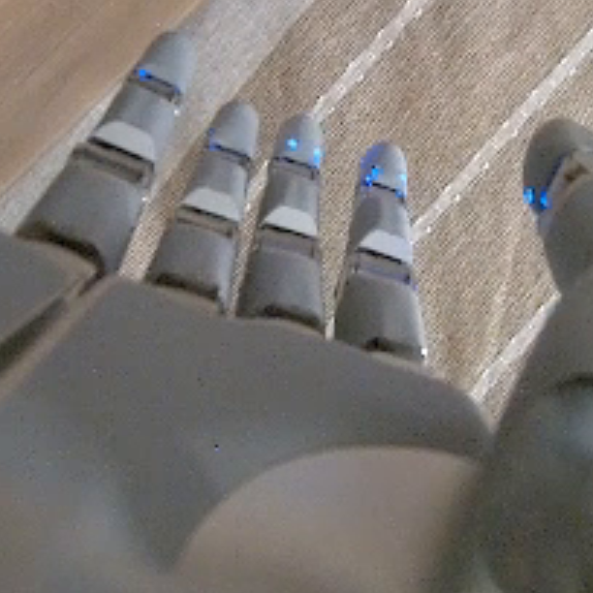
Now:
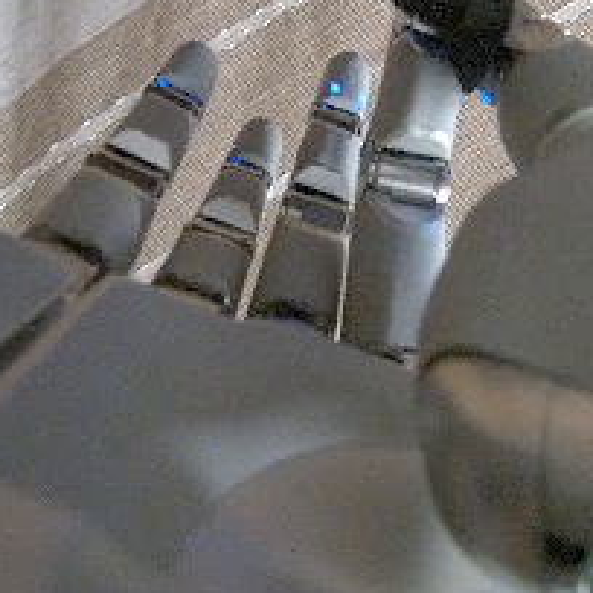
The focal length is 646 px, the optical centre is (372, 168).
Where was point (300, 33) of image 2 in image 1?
[426, 43]
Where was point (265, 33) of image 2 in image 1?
[391, 53]
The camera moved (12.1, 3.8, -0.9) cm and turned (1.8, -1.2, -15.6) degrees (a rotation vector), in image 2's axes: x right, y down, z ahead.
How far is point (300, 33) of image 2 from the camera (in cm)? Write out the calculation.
Same point in image 1: (426, 43)
Lens distortion: small, but non-square pixels can throw off triangulation
Depth ≈ 48.1 cm
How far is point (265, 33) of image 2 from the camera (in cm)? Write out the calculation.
Same point in image 1: (391, 53)
Lens distortion: small, but non-square pixels can throw off triangulation
Depth ≈ 48.2 cm
